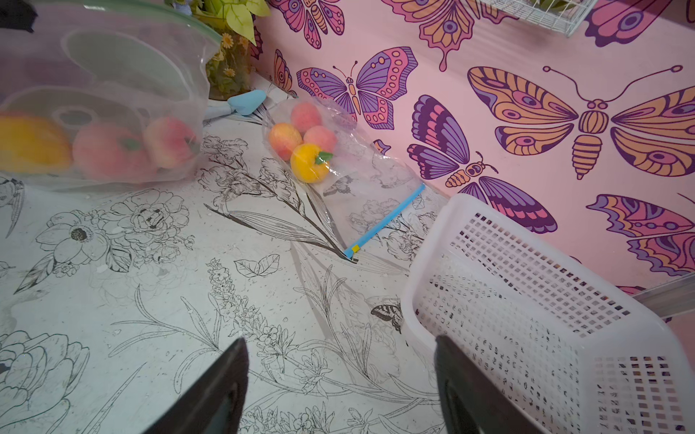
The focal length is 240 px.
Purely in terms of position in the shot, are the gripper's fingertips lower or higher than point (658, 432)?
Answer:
In the shot, the gripper's fingertips appear higher than point (658, 432).
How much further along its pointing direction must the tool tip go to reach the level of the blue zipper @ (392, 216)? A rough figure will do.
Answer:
About 36 cm along the axis.
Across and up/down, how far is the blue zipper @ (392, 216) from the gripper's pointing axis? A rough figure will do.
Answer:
You'd move 10 cm to the right and 13 cm down.
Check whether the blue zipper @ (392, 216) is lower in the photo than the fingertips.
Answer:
No.
